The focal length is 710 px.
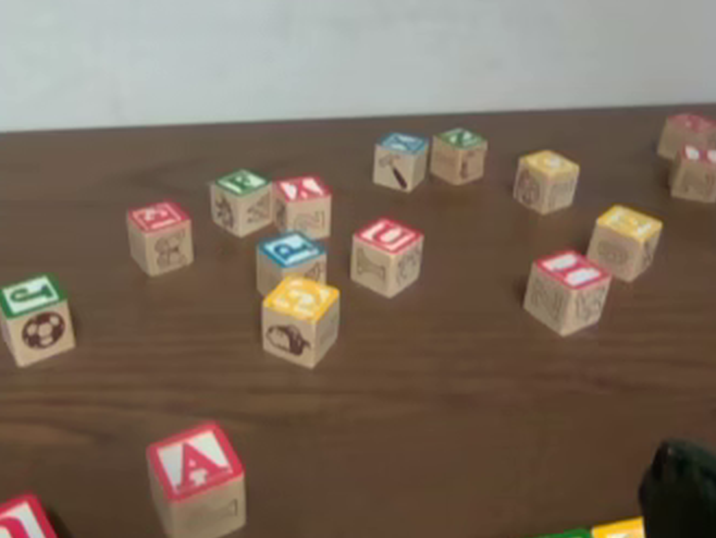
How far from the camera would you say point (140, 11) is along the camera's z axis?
0.552 metres

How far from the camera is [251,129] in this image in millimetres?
601

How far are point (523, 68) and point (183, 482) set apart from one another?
0.509 metres

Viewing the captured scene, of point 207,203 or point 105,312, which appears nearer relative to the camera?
point 105,312

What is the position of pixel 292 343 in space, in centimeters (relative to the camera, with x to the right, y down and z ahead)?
(-3.3, 3.6, 35.4)

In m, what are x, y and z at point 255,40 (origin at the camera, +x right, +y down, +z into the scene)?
(-0.087, -0.193, 0.583)

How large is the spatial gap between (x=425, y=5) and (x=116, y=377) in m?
0.412

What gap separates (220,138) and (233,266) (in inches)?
7.72

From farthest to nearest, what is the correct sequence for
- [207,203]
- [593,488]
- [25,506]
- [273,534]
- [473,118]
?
[473,118]
[207,203]
[593,488]
[273,534]
[25,506]

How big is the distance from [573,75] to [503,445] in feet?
1.438

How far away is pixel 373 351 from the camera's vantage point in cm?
37.3

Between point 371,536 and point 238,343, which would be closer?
point 371,536

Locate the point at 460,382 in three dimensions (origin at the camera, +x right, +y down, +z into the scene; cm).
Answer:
(4.9, 5.5, 35.7)

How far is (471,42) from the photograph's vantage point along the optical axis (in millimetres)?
620

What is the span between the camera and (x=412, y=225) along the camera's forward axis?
0.481 meters

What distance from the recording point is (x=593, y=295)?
38.6 cm

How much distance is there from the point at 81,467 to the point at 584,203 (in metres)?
0.378

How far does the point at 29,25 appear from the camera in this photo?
21.29 inches

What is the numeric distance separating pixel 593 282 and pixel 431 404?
4.35 inches

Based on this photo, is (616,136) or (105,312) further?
(616,136)

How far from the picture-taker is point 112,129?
59.5 centimetres

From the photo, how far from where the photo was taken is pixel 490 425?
0.335 metres

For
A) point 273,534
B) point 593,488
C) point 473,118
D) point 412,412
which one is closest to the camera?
point 273,534
